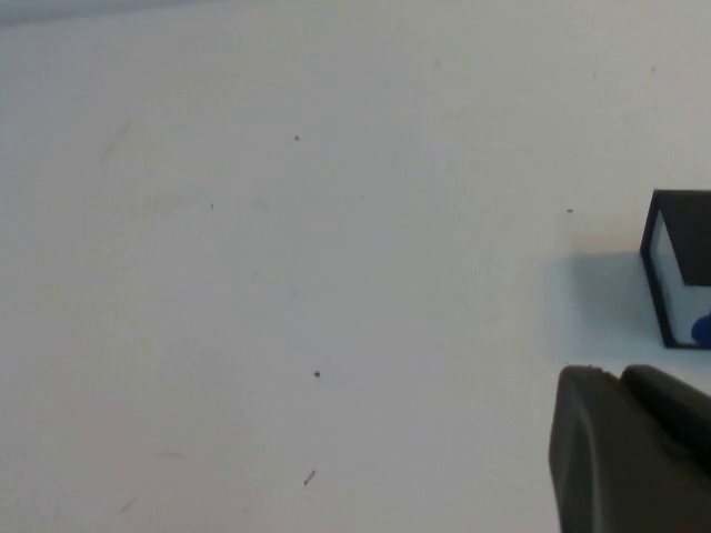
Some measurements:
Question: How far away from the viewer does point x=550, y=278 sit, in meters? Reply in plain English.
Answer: Point x=550, y=278 lies at roughly 0.359 meters from the camera.

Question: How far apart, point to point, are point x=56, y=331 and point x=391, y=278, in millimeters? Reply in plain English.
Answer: A string stretched from point x=56, y=331 to point x=391, y=278 would measure 193 millimeters.

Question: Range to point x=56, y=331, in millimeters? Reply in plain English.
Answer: The camera sees point x=56, y=331 at a depth of 385 millimeters.

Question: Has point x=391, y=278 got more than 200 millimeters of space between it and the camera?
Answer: Yes

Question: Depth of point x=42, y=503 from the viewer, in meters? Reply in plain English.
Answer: The range from the camera to point x=42, y=503 is 0.299 meters.

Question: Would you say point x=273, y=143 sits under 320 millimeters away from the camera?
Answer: No

